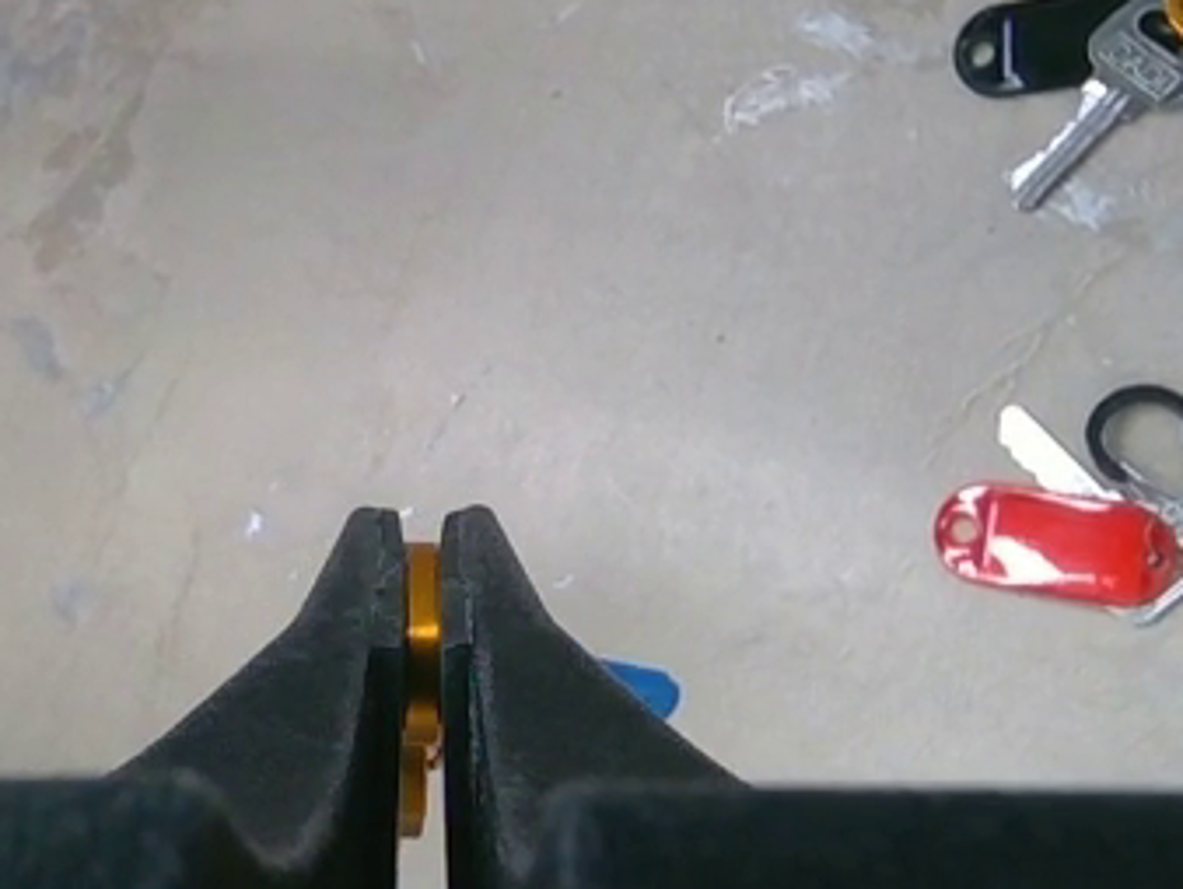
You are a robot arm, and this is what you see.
Operator: Is the red-tagged key at 1107,551 too broad to fit between fingers with a 1 cm opening? True or false?
Robot: True.
Operator: From the red-tagged key at 1107,551, which vertical direction in the image leads to the bare silver key at 1139,75? Say up or down.
Robot: Up.
Operator: Say right or left: which way should the bare silver key at 1139,75 move to be centred horizontally in this photo?
Robot: Left.
